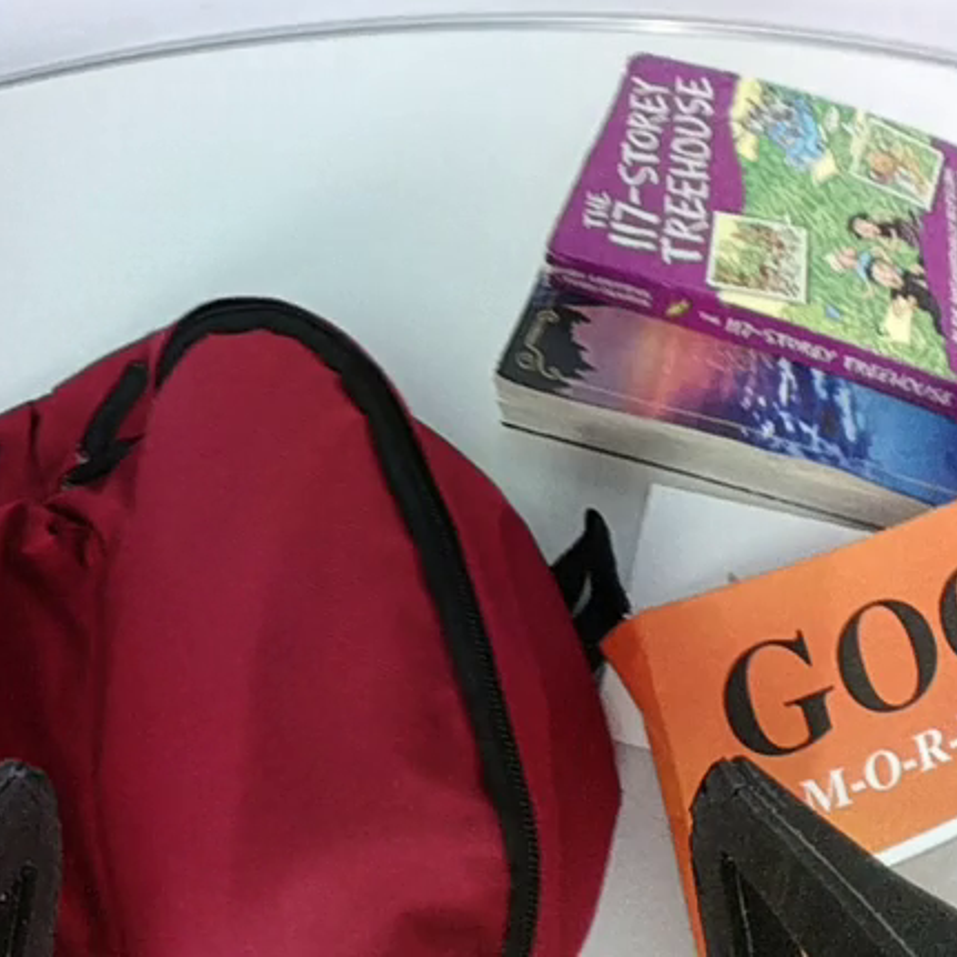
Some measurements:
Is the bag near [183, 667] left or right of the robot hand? left
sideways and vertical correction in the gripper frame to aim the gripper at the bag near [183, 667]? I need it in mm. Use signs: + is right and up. (-58, -58)
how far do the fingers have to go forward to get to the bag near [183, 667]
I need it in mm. 85
